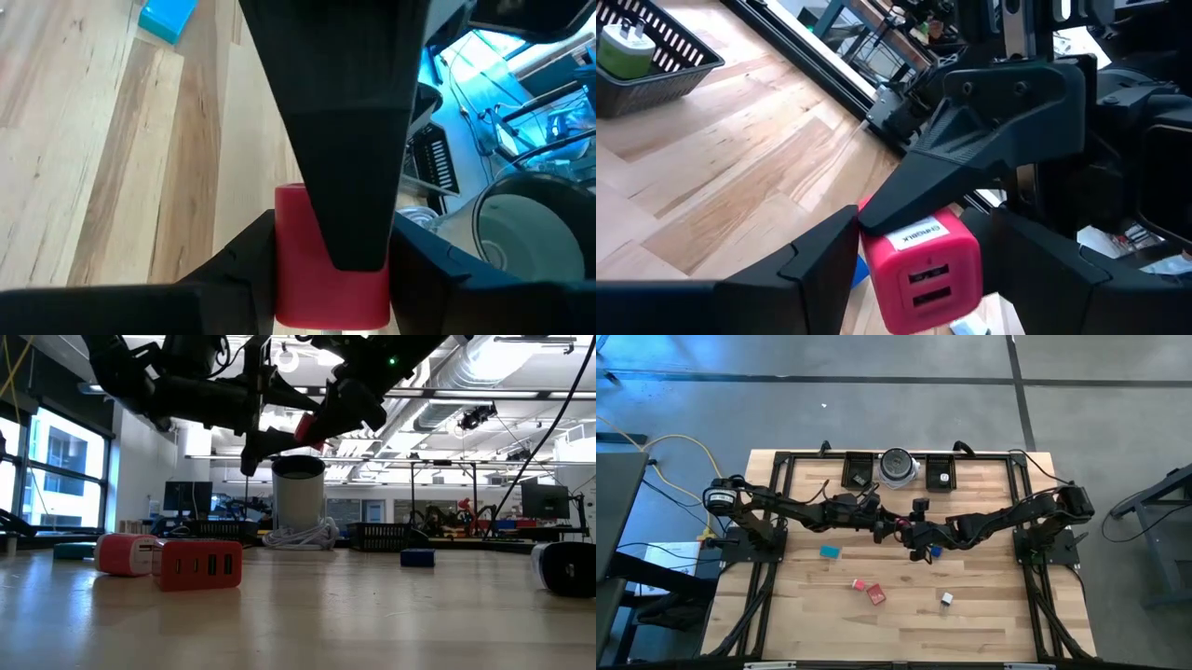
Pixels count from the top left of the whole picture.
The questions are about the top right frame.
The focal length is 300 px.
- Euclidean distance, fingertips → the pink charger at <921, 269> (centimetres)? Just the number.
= 2.6
